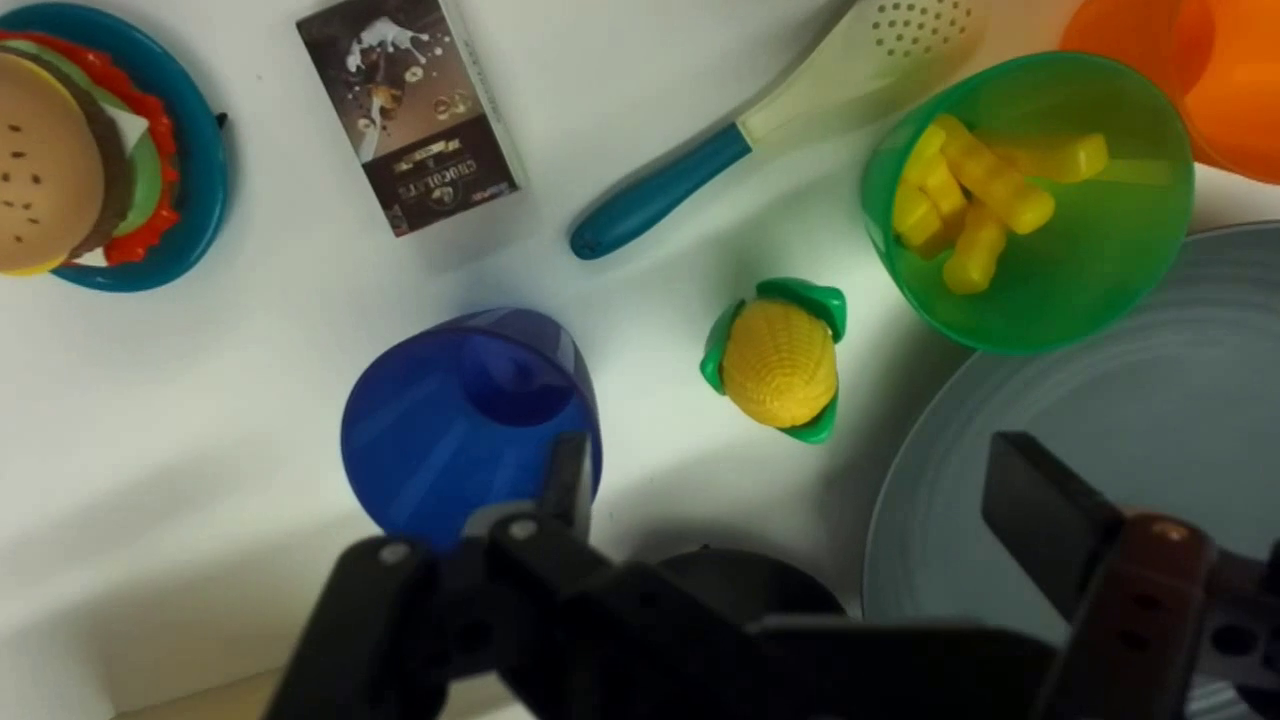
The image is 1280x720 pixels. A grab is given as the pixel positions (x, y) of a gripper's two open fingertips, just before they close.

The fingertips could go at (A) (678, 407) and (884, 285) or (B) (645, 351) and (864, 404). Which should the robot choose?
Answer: B

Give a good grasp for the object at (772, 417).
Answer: [[713, 251], [838, 437]]

